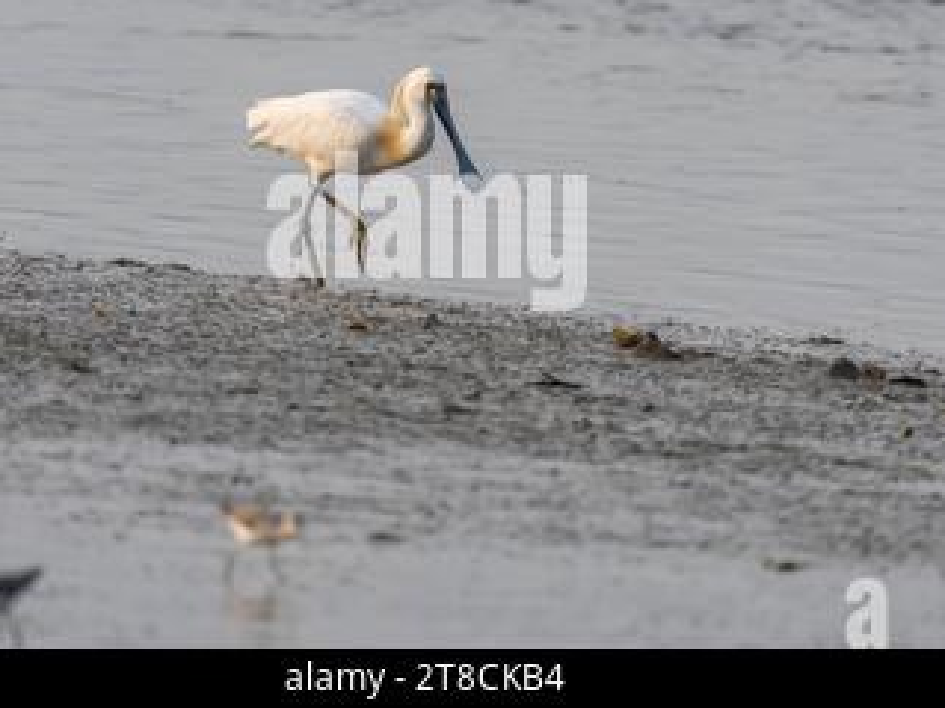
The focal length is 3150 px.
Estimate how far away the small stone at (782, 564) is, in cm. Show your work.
Opposite edges: (763, 564), (807, 565)
Actual span ≈ 12.5 cm
Span in pixels = √((807 - 763)² + (565 - 564)²) = 44 px
Distance = focal length × actual span / span in pixels = 3150 × 12.5 / 44 = 894.9 cm
